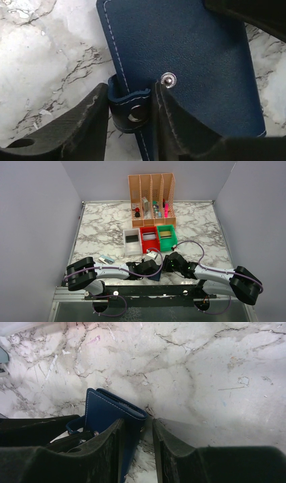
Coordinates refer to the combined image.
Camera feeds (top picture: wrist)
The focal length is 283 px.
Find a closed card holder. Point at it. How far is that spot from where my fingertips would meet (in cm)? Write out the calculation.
Where the fingertips would meet: at (131, 90), depth ≈ 14.9 cm
Closed card holder: at (179, 51), depth ≈ 15.2 cm
Forward = object depth − fingertip depth = 15.2 − 14.9 = 0.3 cm
Right of the fingertips ≈ 2.6 cm
Down from the fingertips ≈ -2.0 cm
Straight-line distance = √(forward² + right² + down²) = √(0.3² + 2.6² + (-2.0)²) = 3.3 cm
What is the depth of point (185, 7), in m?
0.149
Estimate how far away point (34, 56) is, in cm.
15.7
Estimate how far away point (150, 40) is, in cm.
14.8
